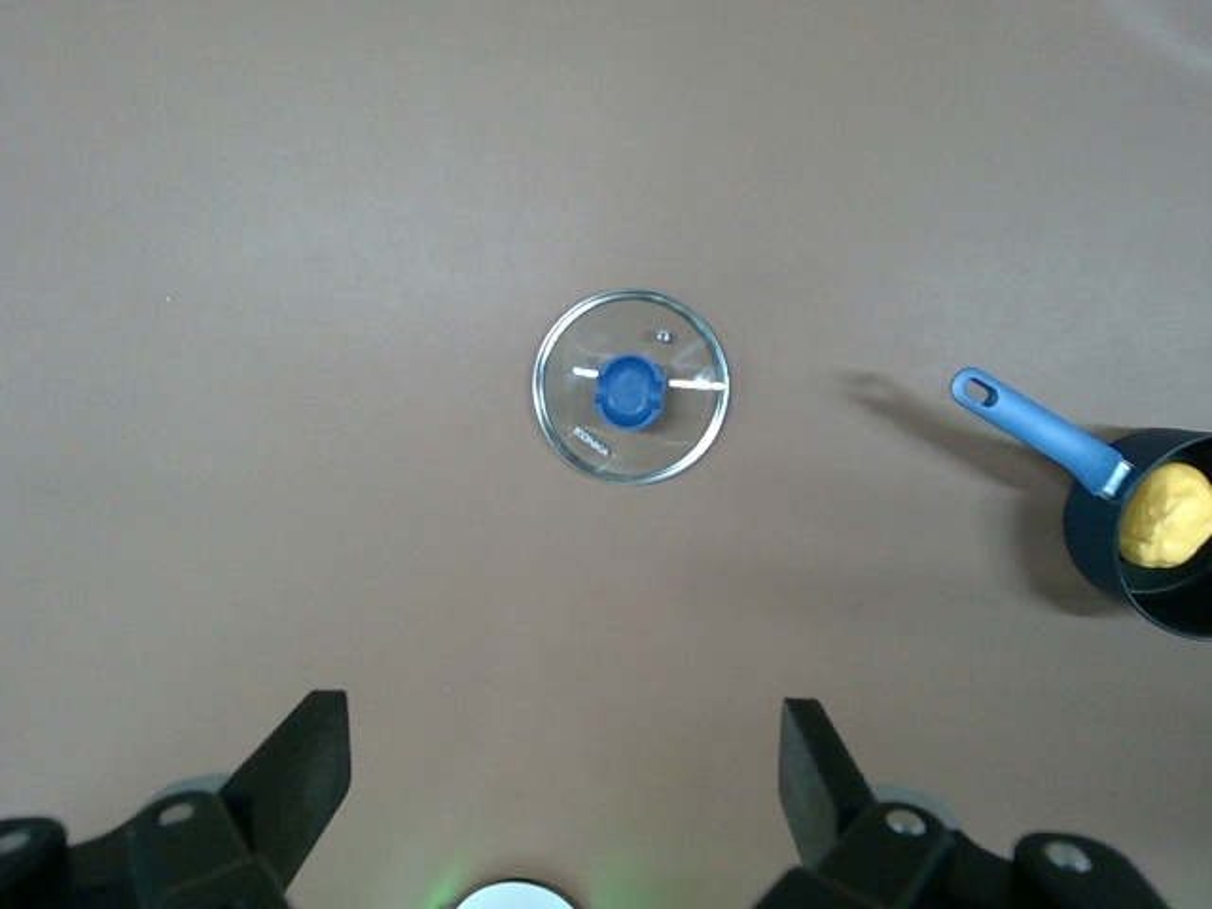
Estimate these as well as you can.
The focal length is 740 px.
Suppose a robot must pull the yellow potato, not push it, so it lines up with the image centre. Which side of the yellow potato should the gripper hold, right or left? Left.
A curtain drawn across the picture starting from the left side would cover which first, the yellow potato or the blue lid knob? The blue lid knob.
